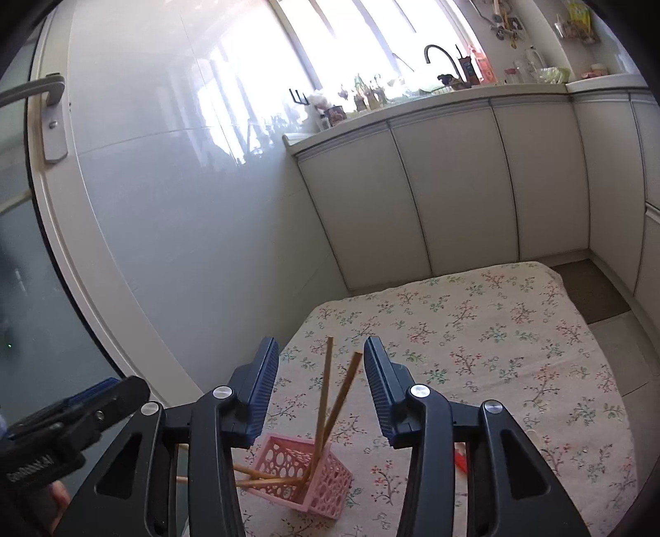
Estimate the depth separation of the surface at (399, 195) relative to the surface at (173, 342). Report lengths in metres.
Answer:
0.451 m
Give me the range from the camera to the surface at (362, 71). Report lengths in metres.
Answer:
1.144 m
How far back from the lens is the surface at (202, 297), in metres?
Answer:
0.517 m
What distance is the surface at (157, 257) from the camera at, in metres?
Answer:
0.427 m
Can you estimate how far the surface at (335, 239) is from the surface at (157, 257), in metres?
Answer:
0.770 m
